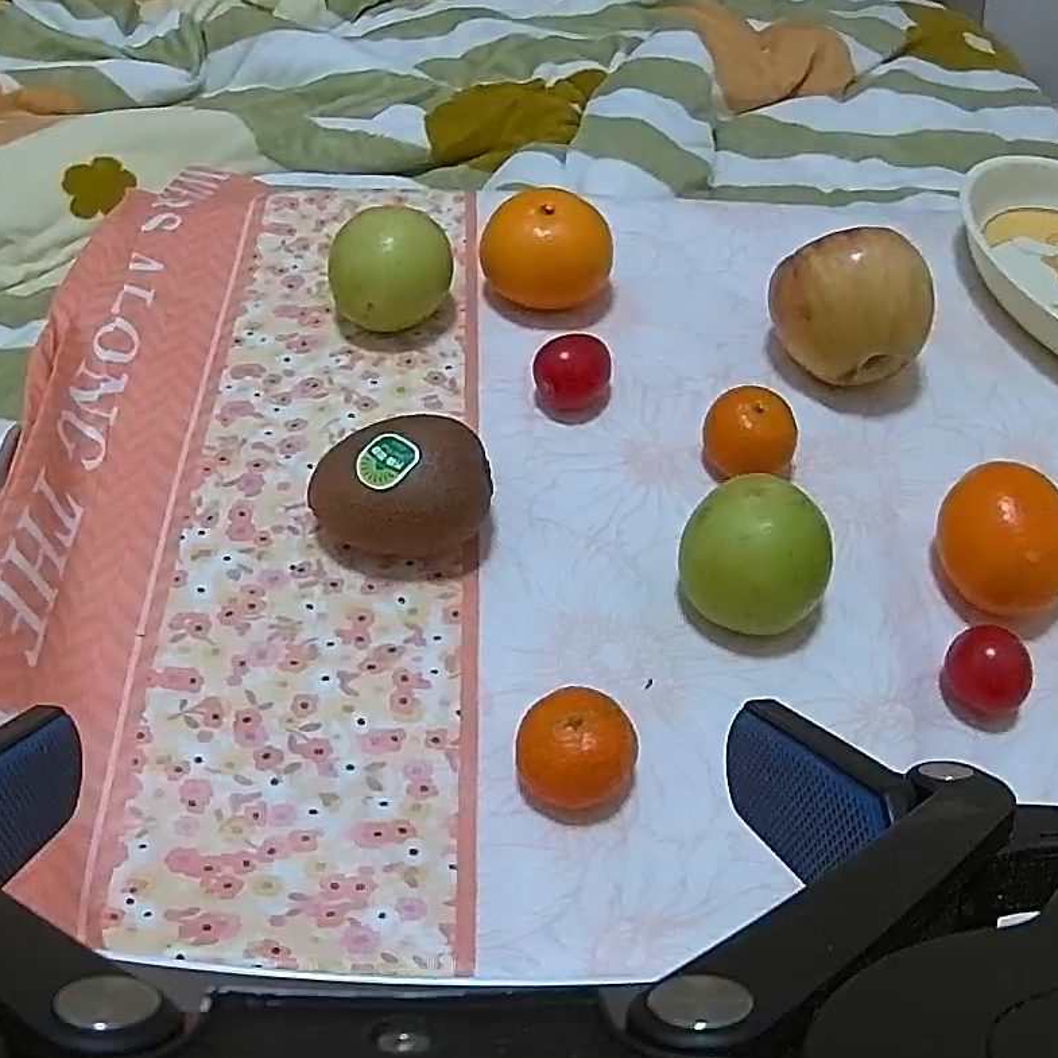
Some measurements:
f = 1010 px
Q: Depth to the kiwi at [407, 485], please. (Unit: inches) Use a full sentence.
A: The kiwi at [407, 485] lies at roughly 13.2 inches from the camera.
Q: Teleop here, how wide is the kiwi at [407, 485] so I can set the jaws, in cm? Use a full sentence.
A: Side to side, the width of the kiwi at [407, 485] is about 6.2 centimetres.
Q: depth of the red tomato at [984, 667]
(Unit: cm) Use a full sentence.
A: The range from the camera to the red tomato at [984, 667] is 29.3 centimetres.
